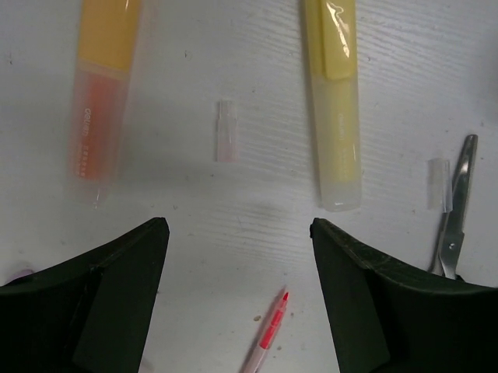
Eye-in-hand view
[request] If the wrist camera were rolled a half turn about its viewing axis before the shot, which side of the yellow highlighter at pixel (331, 19) would the orange highlighter at pixel (110, 21) appear on, right or left?
A: right
B: left
[reply] A
[request] A robot reported the orange highlighter at pixel (110, 21) as the less distant object compared with the scissors at pixel (450, 238). Was that report accurate?
A: no
B: yes
[reply] B
[request] If a printer prints this photo starting from its top edge, which of the scissors at pixel (450, 238) or the orange highlighter at pixel (110, 21) gets printed first?
A: the orange highlighter
B: the scissors
[reply] A
[request] Would the orange highlighter at pixel (110, 21) need a longer hook than the scissors at pixel (450, 238) to pull it in to the camera?
A: yes
B: no
[reply] B
[request] If a flashlight at the scissors at pixel (450, 238) were aimed straight at the orange highlighter at pixel (110, 21), which way across the photo would its beam point, left or right?
A: right
B: left
[reply] B
[request] Supposing the image were spun a quarter turn twice, would the scissors at pixel (450, 238) lie to the right or left of the yellow highlighter at pixel (331, 19)?
A: left
B: right
[reply] A
